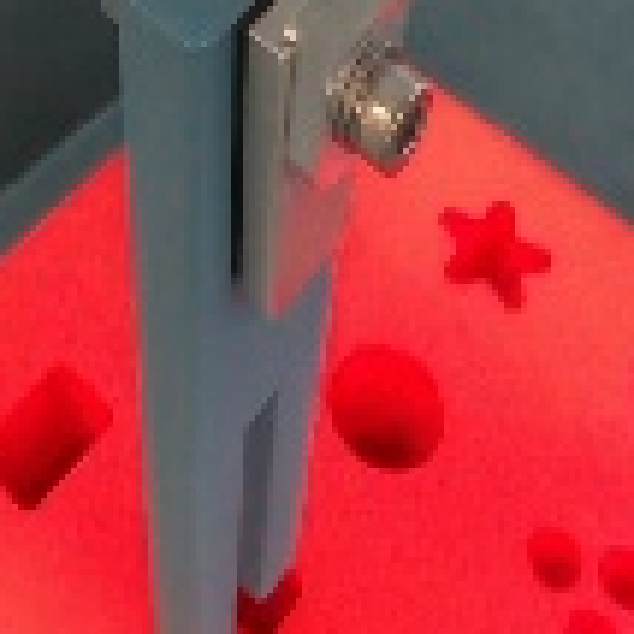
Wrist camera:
Distance of the spot at pixel (263,530) from the lens? Answer in a sentence.
=> The depth of the spot at pixel (263,530) is 20.8 centimetres.
Check if the spot at pixel (565,26) is closer to camera than the spot at pixel (423,601).
=> No.
Let me know the depth of the spot at pixel (204,607). Answer in a sentence.
=> The camera sees the spot at pixel (204,607) at a depth of 19.4 centimetres.
Estimate depth: the spot at pixel (133,435). Answer in a sentence.
=> Seen from the camera, the spot at pixel (133,435) lies at a depth of 26.3 centimetres.
How far does the spot at pixel (115,482) lie from the point of view of this shot? Answer in a sentence.
=> The spot at pixel (115,482) is at a depth of 25.4 centimetres.
